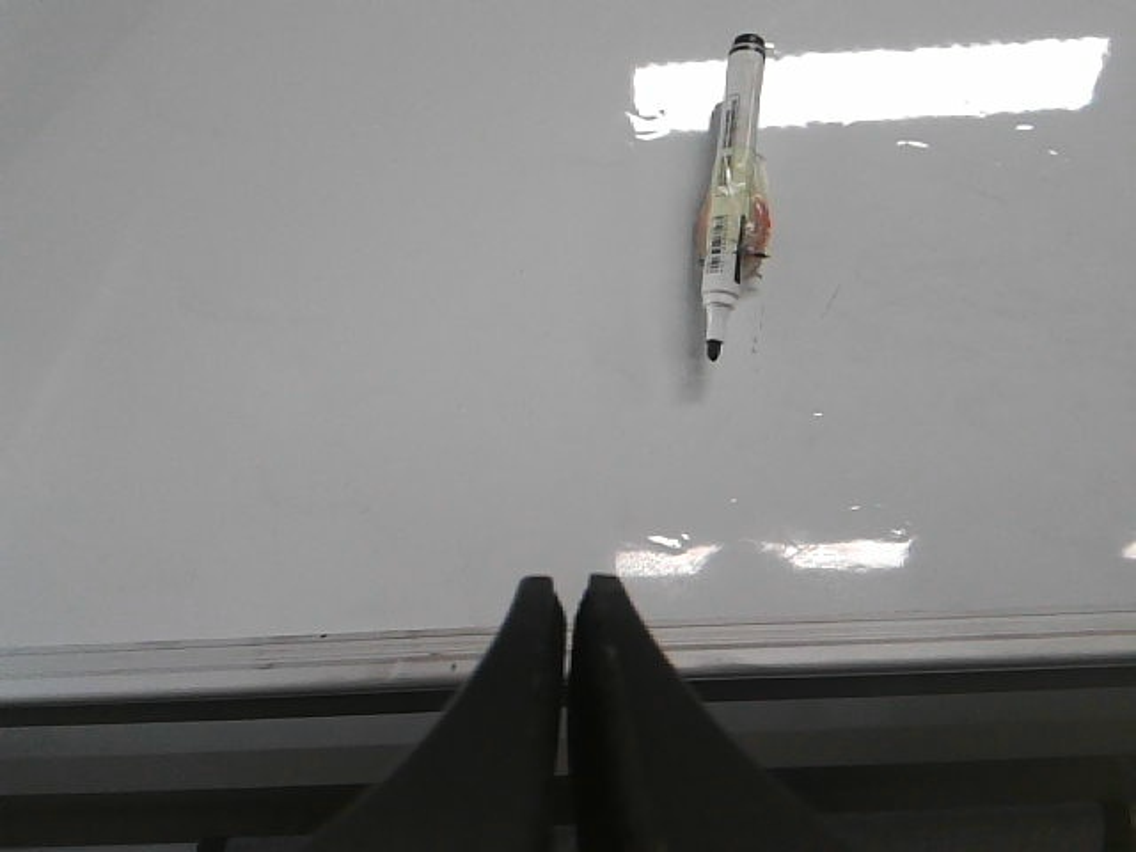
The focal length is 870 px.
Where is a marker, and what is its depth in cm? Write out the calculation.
Position in the image: (735, 208)
Endpoints: (708, 194), (764, 200)
Size in the image = √((764 − 708)² + (200 − 194)²) = 56 px
Real size ≈ 2.3 cm
Depth = focal length × real size / size in the image = 870 × 2.3 / 56 = 35.7 cm
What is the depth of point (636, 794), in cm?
6.8
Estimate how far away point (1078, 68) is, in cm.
39.1
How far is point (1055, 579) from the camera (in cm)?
32.9
